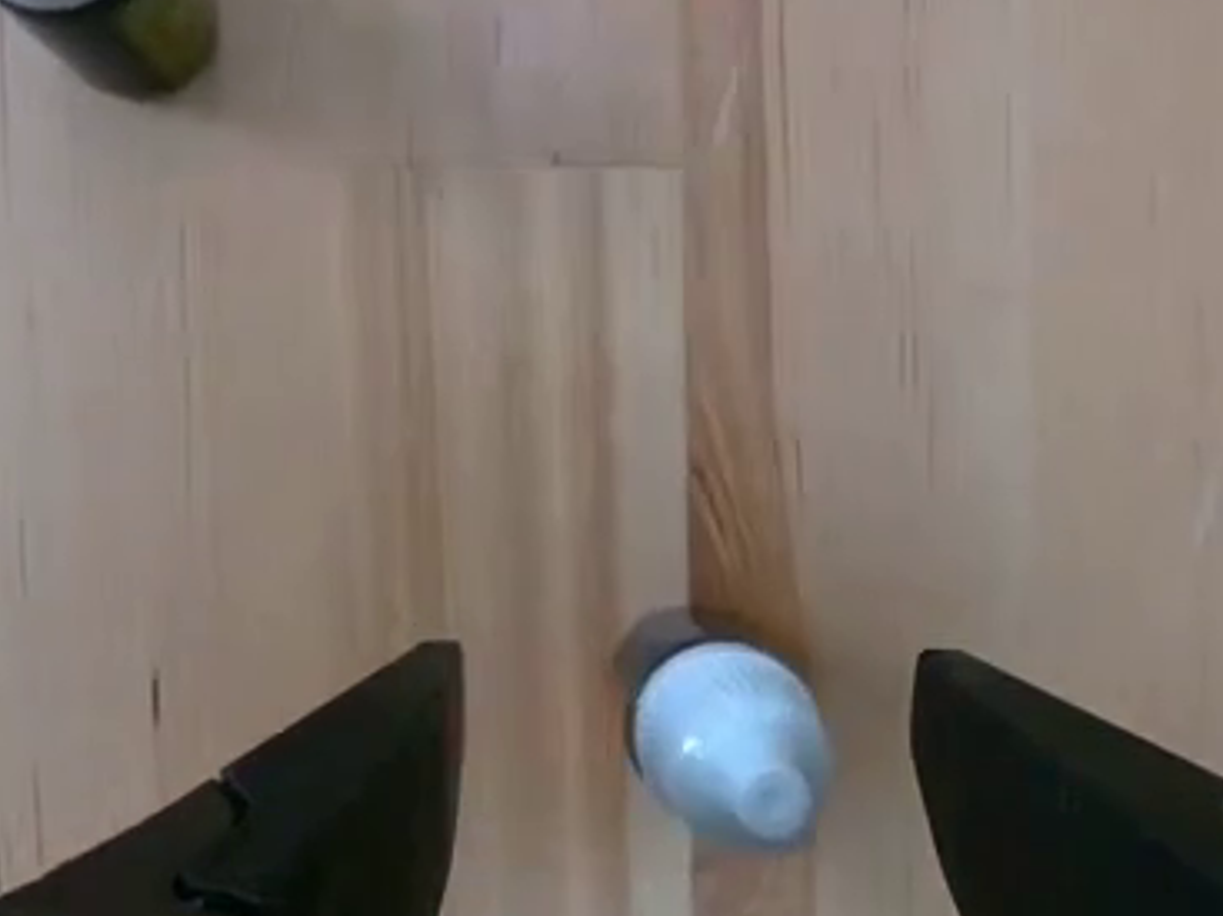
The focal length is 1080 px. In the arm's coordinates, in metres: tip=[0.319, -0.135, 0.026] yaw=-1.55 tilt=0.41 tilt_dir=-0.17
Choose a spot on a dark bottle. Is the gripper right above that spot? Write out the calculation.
Dark bottle: at (728, 737)
Where the gripper would land: (711, 703)
Error right in the image ≈ -0.002 m
Error up in the image ≈ -0.001 m
Image right, in the arm's axes = (cos(yaw), sin(yaw)) = (cos(-1.55), sin(-1.55)) = (0.021, -1.000)
Image up, in the arm's axes = (-sin(yaw), cos(yaw)) = (1.000, 0.021)
Move = error right · image right + error up · image up = -0.002 · (0.021, -1.000) + (-0.001) · (1.000, 0.021) = (-0.001, 0.002) m
Goal = tip + move = (0.319, -0.135) + (-0.001, 0.002) = (0.318, -0.133) m
Length of the move = √((-0.001)² + 0.002²) = 0.002 m
Lined up (within 0.02 m)? 0.002 < 0.02, so yes
